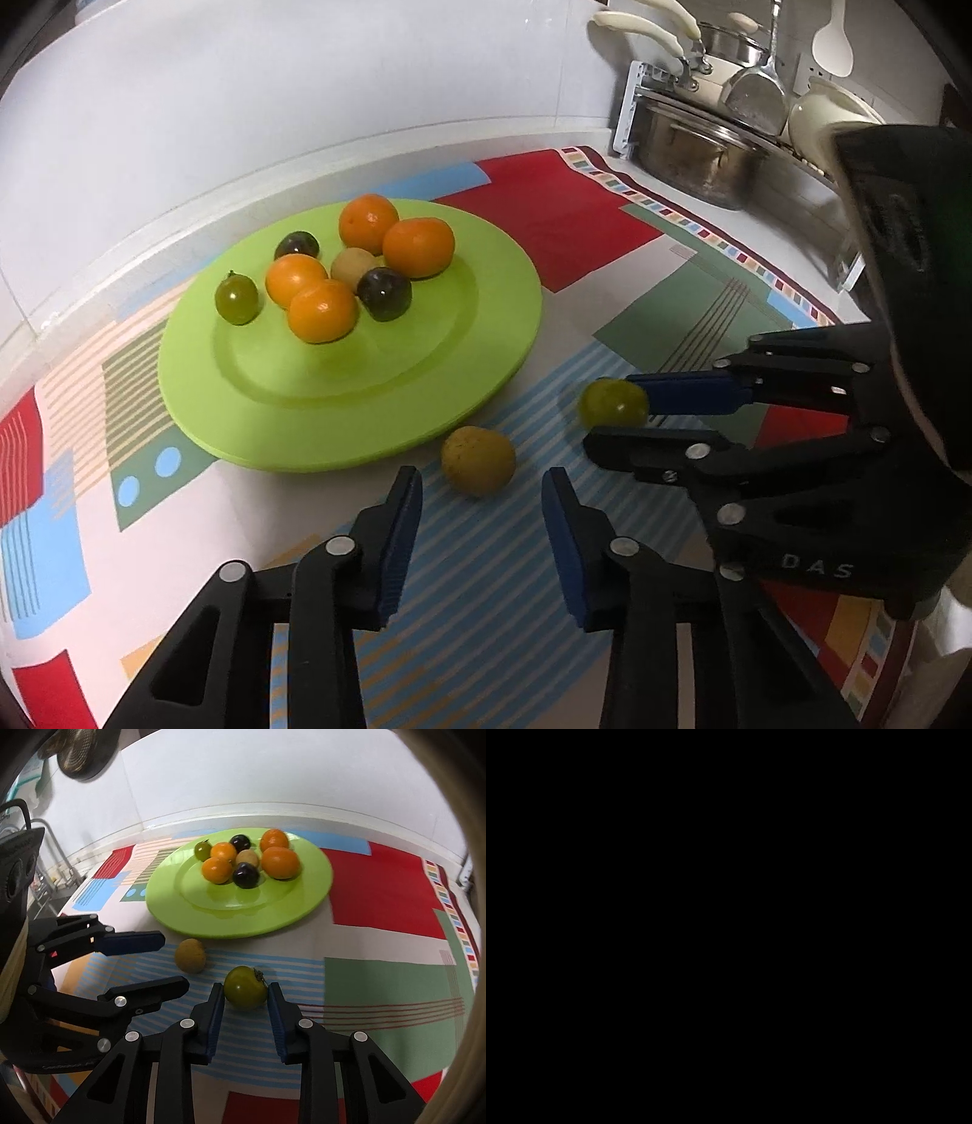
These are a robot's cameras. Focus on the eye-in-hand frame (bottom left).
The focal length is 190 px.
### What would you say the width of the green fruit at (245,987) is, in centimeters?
2.7 cm.

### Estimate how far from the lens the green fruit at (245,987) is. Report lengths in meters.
0.108 m.

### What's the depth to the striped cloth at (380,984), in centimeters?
12.0 cm.

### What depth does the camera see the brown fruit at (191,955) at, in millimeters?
133 mm.

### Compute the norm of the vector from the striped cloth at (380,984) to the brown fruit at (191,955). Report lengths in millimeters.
152 mm.

